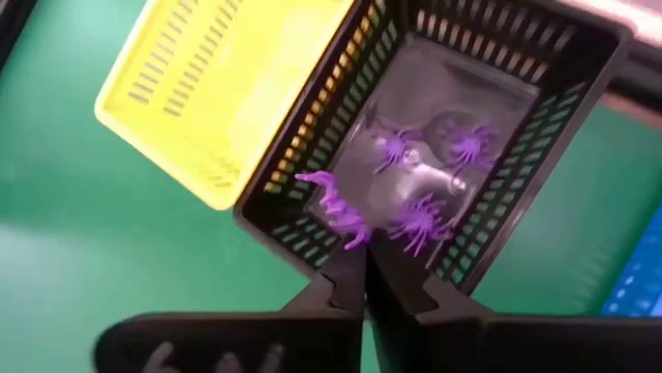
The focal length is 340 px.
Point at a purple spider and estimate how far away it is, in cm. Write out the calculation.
Position in the image: (417, 223)
Endpoints: (409, 203), (428, 240)
Span in pixels = sqrt((428 - 409)^2 + (240 - 203)^2) = 42 px
Real span: about 2.2 cm
Depth = focal length * real span / span in pixels = 340 * 2.2 / 42 = 17.8 cm
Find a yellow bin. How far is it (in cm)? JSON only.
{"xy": [219, 57], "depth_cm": 23.7}
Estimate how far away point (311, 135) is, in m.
0.181
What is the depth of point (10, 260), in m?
0.319
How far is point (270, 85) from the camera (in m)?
0.228
